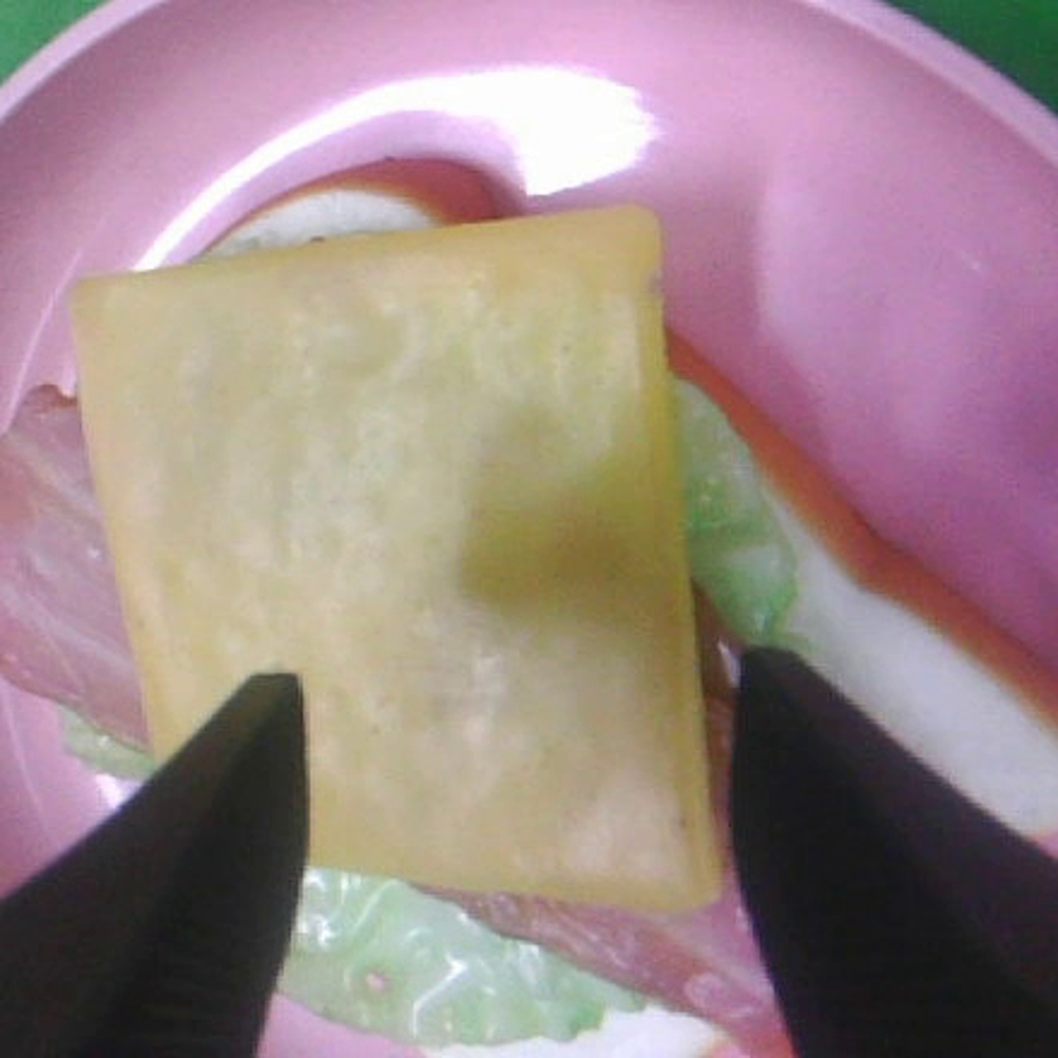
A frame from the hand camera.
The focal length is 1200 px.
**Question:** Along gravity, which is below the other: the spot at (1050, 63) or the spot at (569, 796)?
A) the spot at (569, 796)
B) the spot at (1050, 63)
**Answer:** B

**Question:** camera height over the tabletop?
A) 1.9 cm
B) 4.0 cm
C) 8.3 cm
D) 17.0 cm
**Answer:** D

